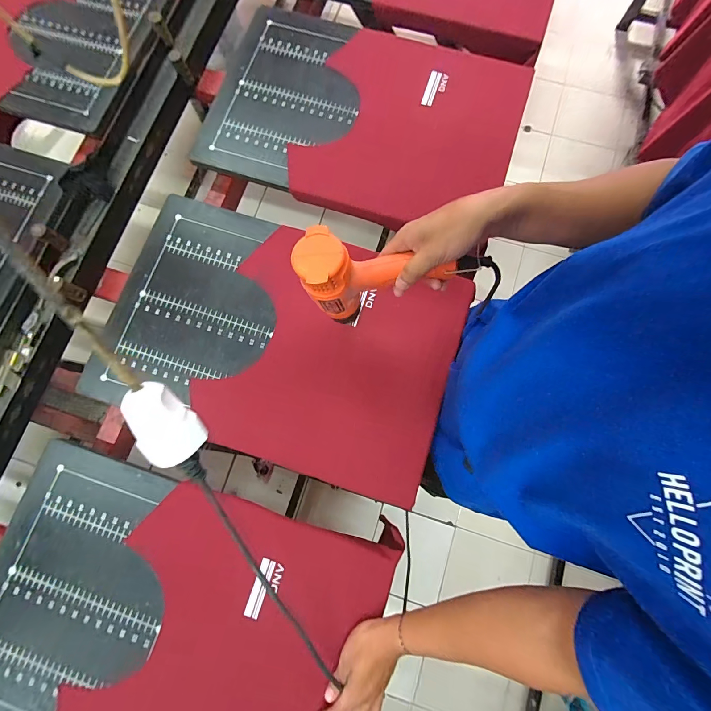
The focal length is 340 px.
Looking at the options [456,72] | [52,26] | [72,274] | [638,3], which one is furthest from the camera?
[638,3]

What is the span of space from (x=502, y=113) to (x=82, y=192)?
0.840 metres

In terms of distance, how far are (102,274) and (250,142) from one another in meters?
0.391

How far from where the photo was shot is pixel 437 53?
0.702 metres

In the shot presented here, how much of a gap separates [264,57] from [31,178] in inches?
20.73

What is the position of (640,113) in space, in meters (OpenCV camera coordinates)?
(1.466, -1.244, 1.750)

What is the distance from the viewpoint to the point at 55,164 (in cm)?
67.9

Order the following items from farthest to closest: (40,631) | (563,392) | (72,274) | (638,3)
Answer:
(638,3) > (72,274) > (40,631) > (563,392)

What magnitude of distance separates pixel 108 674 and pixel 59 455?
0.336 metres

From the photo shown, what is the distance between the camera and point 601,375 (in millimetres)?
261

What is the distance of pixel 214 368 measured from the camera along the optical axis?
586 mm

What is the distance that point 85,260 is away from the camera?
645mm

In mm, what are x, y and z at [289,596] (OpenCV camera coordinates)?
(-98, 358, 507)

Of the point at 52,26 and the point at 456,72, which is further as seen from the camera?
the point at 52,26

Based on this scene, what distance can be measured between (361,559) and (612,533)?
1.262 ft

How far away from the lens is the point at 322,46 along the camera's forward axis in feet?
2.398

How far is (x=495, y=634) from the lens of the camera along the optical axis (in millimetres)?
372

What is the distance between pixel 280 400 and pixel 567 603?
45.0cm

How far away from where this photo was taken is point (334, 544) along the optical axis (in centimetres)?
53.6

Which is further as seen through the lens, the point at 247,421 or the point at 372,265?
the point at 247,421

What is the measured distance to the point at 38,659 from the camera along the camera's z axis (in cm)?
50.9

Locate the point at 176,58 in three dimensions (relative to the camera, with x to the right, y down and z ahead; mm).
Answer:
(-348, -579, 664)

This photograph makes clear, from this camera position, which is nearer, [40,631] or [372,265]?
[372,265]
